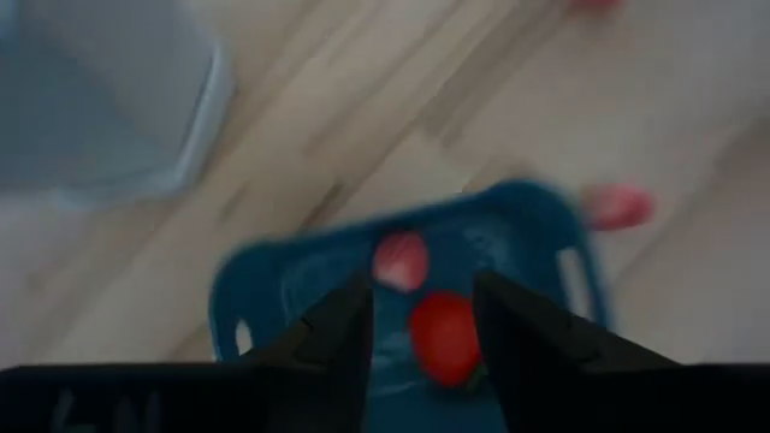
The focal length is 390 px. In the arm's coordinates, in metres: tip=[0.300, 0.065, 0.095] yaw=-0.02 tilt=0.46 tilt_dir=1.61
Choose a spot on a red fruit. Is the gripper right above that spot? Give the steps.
Red fruit: pixel (442, 325)
Spot straight below the gripper: (413, 276)
Error right in the image ≈ 0.013 m
Error up in the image ≈ -0.022 m
Image right, in the arm's axes = (cos(yaw), sin(yaw)) = (cos(-0.02), sin(-0.02)) = (1.000, -0.020)
Image up, in the arm's axes = (-sin(yaw), cos(yaw)) = (0.020, 1.000)
Move = error right × image right + error up × image up = 0.013 × (1.000, -0.020) + (-0.022) × (0.020, 1.000) = (0.013, -0.022) m
Goal = tip + move = (0.300, 0.065) + (0.013, -0.022) = (0.313, 0.043) m
Length of the move = √(0.013² + (-0.022)²) = 0.026 m
Lined up (within 0.02 m)? 0.026 ≥ 0.02, so no
